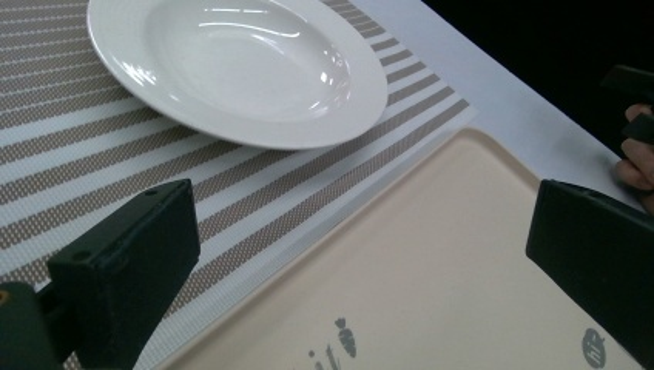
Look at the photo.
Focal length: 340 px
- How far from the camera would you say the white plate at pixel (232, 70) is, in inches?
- roughly 10.4 in
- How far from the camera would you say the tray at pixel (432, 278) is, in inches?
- roughly 8.7 in
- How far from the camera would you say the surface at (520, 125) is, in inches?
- roughly 15.9 in
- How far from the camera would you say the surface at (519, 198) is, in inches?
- roughly 12.1 in
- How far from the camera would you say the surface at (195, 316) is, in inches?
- roughly 6.3 in
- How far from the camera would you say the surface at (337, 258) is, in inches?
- roughly 8.0 in
